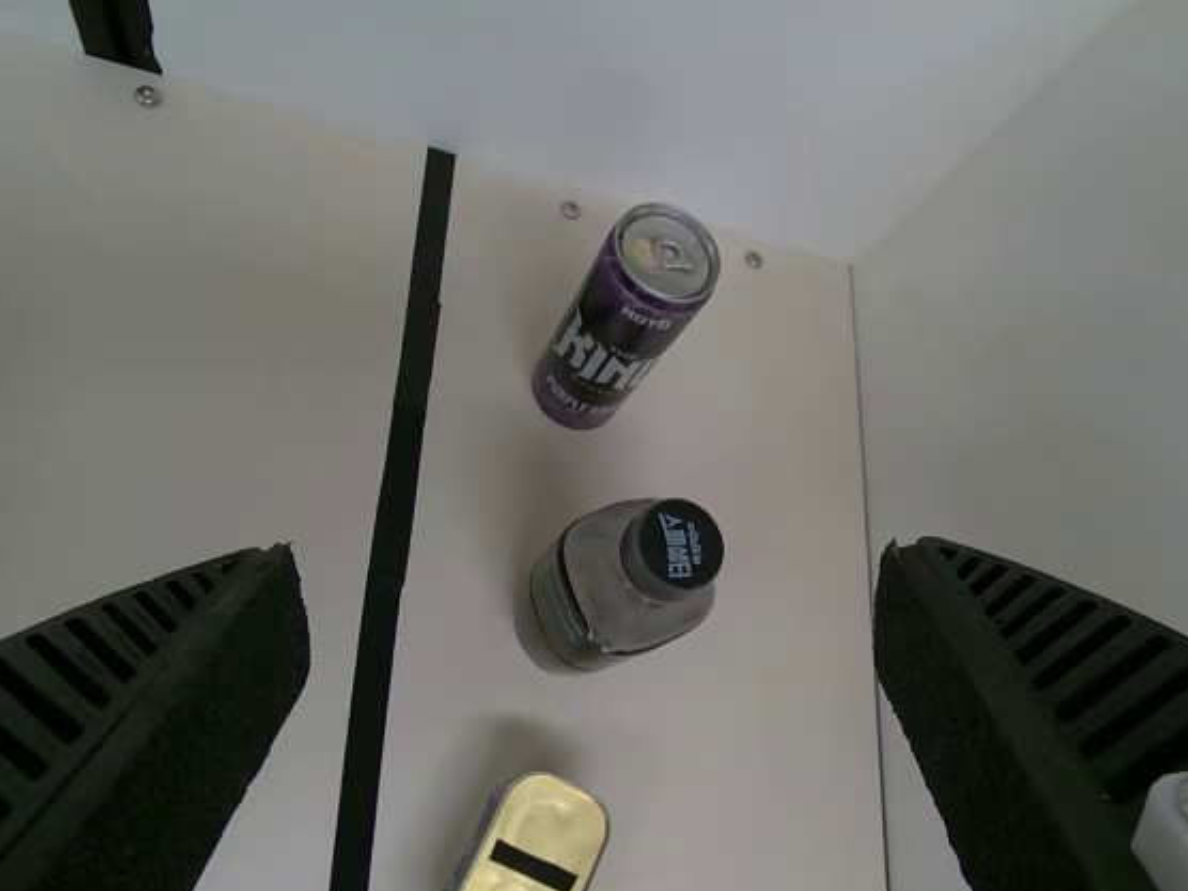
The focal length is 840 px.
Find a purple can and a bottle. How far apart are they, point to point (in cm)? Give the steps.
Purple can: pixel (657, 268), depth ~ 39.5 cm
Bottle: pixel (622, 586), depth ~ 34.9 cm
Gap across the image ~ 14.6 cm
Depth gap = 39.5 - 34.9 = 4.6 cm
Total distance = sqrt(gap across the image**2 + depth gap**2) = sqrt(14.6**2 + 4.6**2) = 15.3 cm
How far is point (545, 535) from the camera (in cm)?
49.4
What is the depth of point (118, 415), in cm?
42.7
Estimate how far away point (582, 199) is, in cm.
57.9
